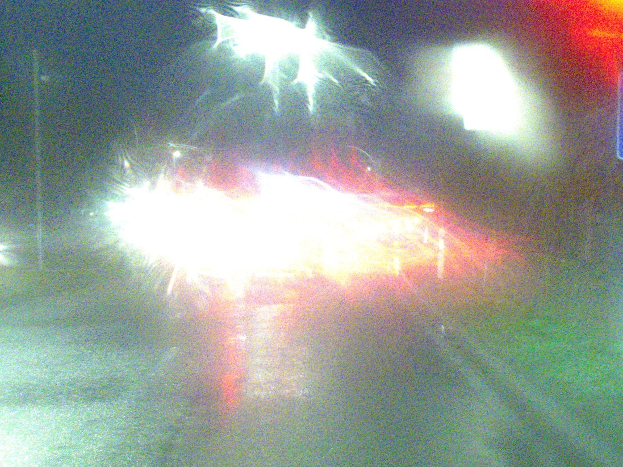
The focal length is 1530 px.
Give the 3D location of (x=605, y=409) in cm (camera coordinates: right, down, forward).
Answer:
(209, 124, 1084)

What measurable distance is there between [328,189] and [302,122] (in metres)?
3.36

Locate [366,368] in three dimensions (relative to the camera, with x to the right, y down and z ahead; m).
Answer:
(0.54, 1.32, 15.02)

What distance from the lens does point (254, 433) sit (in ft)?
33.6

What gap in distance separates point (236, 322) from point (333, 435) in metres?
20.9

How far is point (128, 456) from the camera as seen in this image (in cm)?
955

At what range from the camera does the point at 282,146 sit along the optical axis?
7128cm

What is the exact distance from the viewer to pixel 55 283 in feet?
91.4

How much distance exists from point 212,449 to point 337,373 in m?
4.91

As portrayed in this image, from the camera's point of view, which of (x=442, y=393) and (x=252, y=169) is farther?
(x=252, y=169)

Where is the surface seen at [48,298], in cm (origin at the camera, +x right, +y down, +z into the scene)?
(-438, 107, 2556)

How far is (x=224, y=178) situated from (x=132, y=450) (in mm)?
61565

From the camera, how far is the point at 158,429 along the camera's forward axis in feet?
35.0

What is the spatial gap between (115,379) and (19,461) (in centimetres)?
418

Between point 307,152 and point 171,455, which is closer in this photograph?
point 171,455

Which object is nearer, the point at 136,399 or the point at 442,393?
the point at 136,399

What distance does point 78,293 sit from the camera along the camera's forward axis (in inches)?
1075

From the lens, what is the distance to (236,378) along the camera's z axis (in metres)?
13.9

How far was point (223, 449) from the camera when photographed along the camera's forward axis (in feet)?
32.5

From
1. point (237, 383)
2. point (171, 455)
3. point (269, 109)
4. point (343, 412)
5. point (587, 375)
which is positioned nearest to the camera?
point (171, 455)

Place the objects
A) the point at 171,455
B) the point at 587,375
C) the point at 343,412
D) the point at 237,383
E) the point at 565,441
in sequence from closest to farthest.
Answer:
the point at 171,455 → the point at 565,441 → the point at 343,412 → the point at 587,375 → the point at 237,383

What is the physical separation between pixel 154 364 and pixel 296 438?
5.01 metres

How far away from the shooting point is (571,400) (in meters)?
11.8
